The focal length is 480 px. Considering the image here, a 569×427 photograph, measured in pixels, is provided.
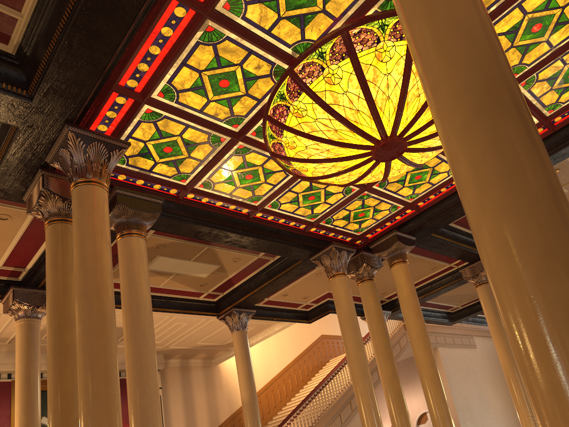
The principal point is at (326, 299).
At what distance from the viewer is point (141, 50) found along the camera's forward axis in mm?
4637

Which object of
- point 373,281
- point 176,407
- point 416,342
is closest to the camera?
point 416,342

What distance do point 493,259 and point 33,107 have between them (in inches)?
189

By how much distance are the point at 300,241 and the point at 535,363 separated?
7.38 m

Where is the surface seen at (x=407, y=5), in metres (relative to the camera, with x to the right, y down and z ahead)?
(0.35, -1.29, 2.13)

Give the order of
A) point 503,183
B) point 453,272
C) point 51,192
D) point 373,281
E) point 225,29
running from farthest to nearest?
1. point 453,272
2. point 373,281
3. point 51,192
4. point 225,29
5. point 503,183

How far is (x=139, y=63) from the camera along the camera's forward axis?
187 inches

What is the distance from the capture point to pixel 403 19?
2.18 meters

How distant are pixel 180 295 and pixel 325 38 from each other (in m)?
6.79

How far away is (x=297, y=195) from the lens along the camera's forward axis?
25.0ft

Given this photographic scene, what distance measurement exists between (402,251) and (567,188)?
358 cm

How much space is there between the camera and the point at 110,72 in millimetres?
4762

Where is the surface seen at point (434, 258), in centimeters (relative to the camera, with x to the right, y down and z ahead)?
(266, -99, 1151)

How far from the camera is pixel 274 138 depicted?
5997mm

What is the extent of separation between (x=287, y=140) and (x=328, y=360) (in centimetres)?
1512

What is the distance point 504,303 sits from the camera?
1.70m

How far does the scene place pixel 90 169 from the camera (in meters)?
5.03

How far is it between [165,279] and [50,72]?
17.9ft

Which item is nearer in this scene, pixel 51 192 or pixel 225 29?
pixel 225 29

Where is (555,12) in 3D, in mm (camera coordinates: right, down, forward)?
(2502, -3137, 5282)

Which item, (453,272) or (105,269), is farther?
(453,272)

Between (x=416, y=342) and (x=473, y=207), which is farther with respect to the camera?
(x=416, y=342)

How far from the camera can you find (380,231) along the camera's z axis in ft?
31.0
